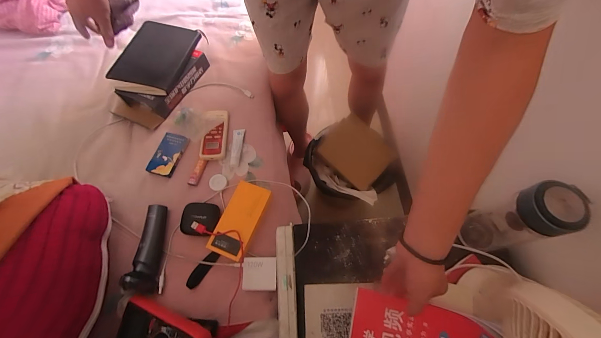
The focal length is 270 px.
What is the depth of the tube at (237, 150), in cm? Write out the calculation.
Opposite edges: (239, 129), (233, 166)
Real size: about 8.5 cm
Apparent size = sqrt((239 - 233)^2 + (166 - 129)^2) = 37 px
Depth = focal length * real size / apparent size = 270 * 8.5 / 37 = 62.0 cm
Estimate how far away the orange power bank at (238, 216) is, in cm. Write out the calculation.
Opposite edges: (255, 184), (222, 256)
Real size: about 15.4 cm
Apparent size = sqrt((255 - 222)^2 + (256 - 184)^2) = 79 px
Depth = focal length * real size / apparent size = 270 * 15.4 / 79 = 52.6 cm
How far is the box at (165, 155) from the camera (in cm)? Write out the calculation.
Opposite edges: (178, 134), (157, 175)
Real size: about 10.3 cm
Apparent size = sqrt((178 - 157)^2 + (175 - 134)^2) = 46 px
Depth = focal length * real size / apparent size = 270 * 10.3 / 46 = 60.5 cm
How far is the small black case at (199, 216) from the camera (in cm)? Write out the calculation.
Opposite edges: (180, 219), (219, 219)
Real size: about 7.8 cm
Apparent size = 219 - 180 = 39 px
Depth = focal length * real size / apparent size = 270 * 7.8 / 39 = 54.0 cm
